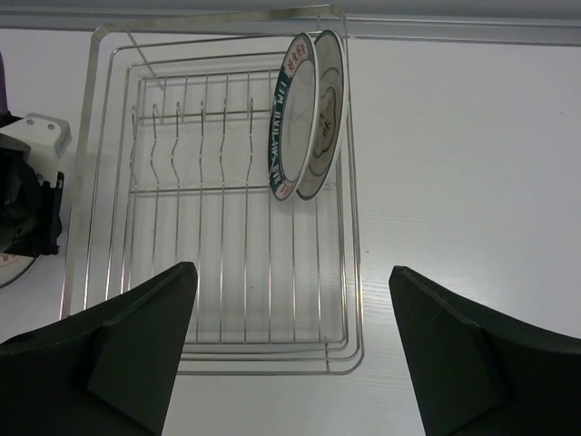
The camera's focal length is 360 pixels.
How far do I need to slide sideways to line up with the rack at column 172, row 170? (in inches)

6.6 in left, roughly.

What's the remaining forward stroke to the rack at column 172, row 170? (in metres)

0.301 m from the fingertips.

